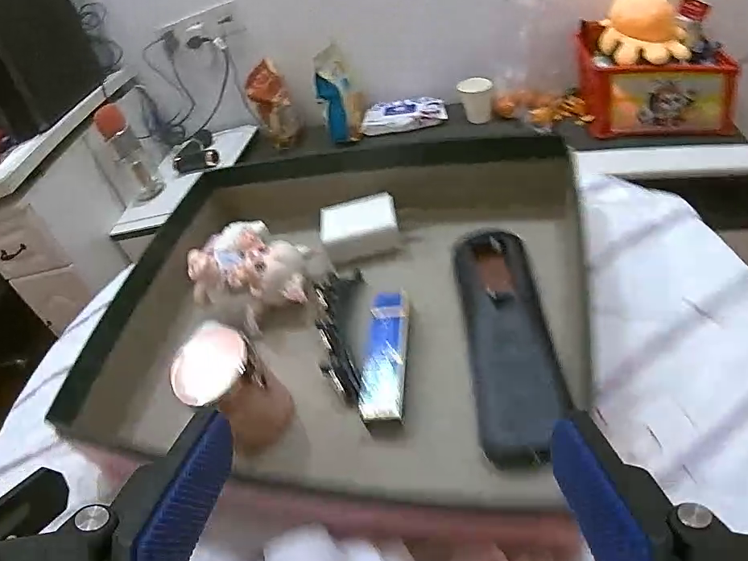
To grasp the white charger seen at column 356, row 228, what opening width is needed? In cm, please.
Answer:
5.1
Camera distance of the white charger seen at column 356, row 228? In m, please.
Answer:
0.324
